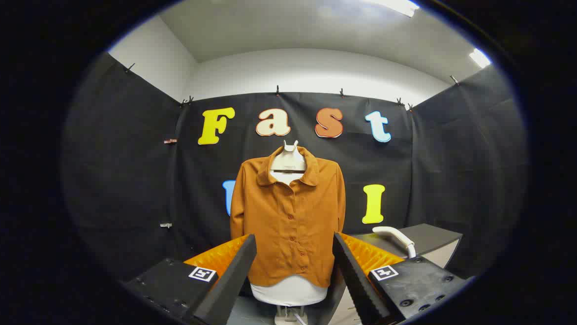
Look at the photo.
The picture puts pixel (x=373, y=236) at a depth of 22.5 inches.
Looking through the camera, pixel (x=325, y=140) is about 41.6 inches away.
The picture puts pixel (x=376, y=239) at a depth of 21.0 inches.
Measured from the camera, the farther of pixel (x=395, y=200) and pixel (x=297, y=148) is pixel (x=395, y=200).
